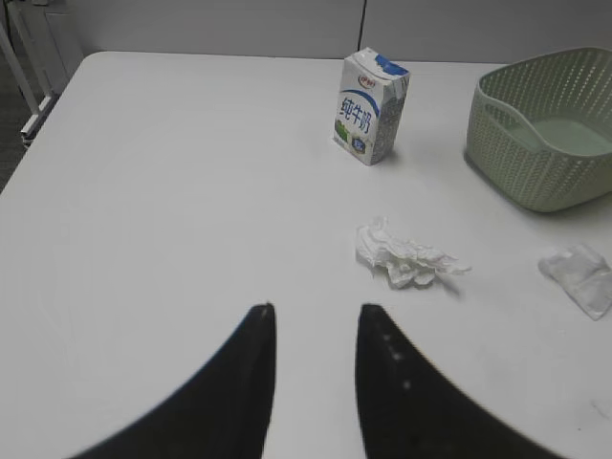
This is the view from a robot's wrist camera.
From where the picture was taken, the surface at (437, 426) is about 6.9 centimeters away.
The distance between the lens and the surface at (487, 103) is 45.8 centimeters.
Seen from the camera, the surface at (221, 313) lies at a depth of 37.9 centimeters.
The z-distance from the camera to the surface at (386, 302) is 39.2 centimeters.
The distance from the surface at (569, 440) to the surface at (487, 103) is 29.4 centimeters.
